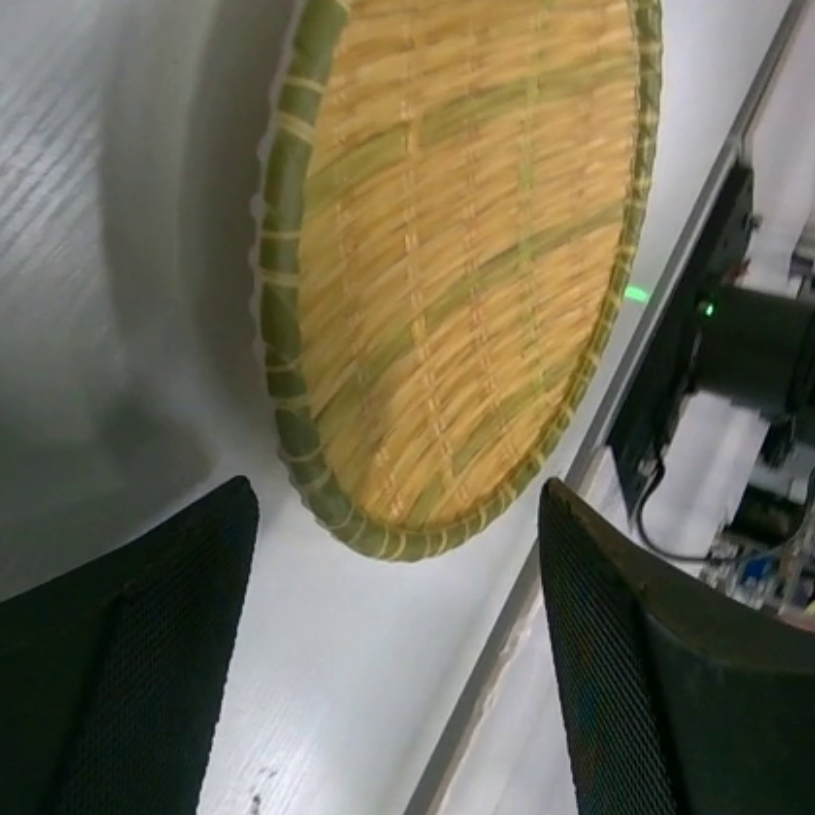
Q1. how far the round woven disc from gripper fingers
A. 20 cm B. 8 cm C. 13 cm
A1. B. 8 cm

